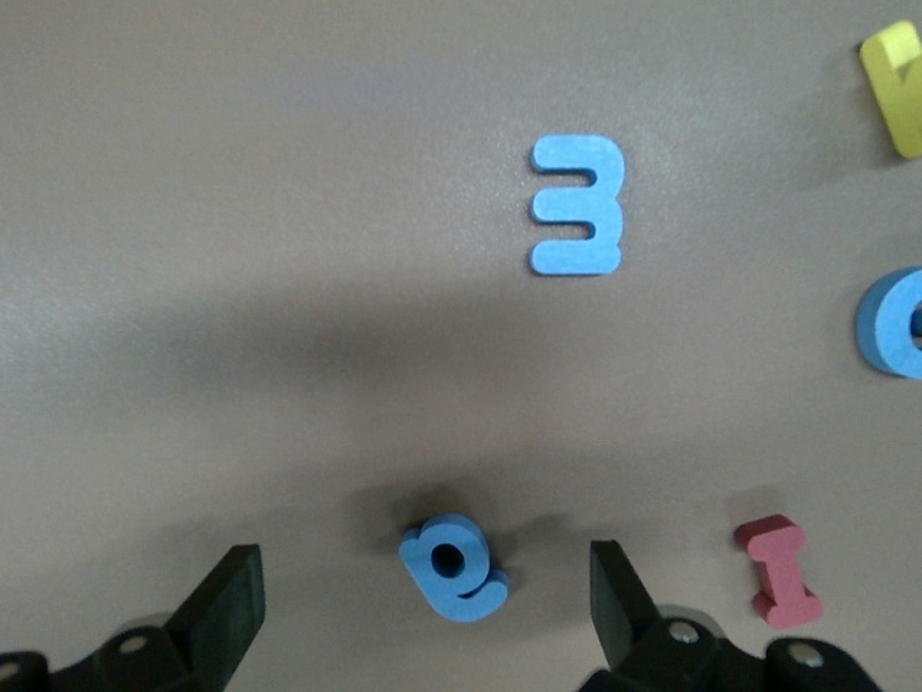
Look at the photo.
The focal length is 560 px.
Report fingertip-to-blue letter at [453, 568] range. [metres] Use a full sentence.
Distance from the claw tips to the blue letter at [453, 568] is estimated at 0.010 m.
